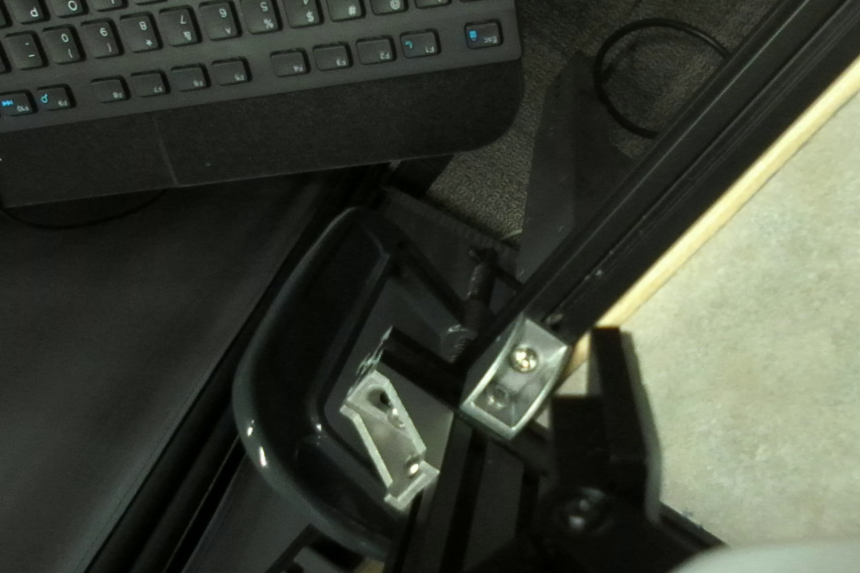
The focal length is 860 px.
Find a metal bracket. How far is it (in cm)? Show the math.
Location: (524, 361)
Edges: (481, 424), (547, 330)
Apparent size = √((547 - 481)² + (424 - 330)²) = 115 px
True size ≈ 3.5 cm
Distance from the camera = focal length × true size / apparent size = 860 × 3.5 / 115 = 26.2 cm
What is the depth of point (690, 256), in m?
0.244
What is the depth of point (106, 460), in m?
0.629
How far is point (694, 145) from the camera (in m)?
0.231
